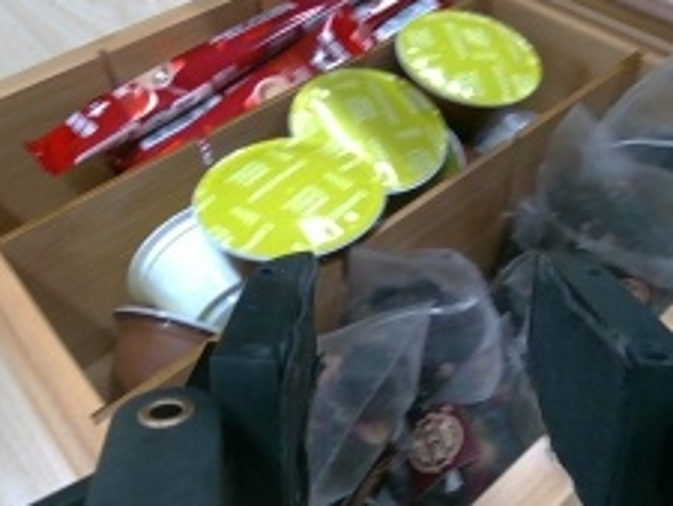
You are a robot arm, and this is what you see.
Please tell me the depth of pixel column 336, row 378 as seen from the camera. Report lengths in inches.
5.8 inches.
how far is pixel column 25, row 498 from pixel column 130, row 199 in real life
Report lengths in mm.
103 millimetres.
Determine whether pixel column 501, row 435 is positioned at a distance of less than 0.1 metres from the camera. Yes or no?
No.
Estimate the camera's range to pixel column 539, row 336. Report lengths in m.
0.088 metres.
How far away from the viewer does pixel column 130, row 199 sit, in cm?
20.2 centimetres.
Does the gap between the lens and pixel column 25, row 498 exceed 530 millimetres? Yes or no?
No.
